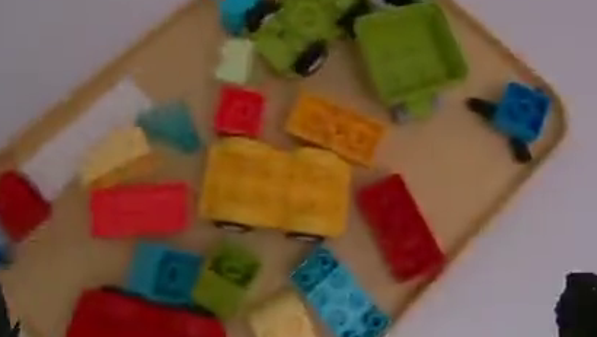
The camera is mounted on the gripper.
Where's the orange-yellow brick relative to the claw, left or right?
right

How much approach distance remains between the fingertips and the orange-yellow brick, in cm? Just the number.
27.6

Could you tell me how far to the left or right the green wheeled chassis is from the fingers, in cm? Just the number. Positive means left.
-1.7

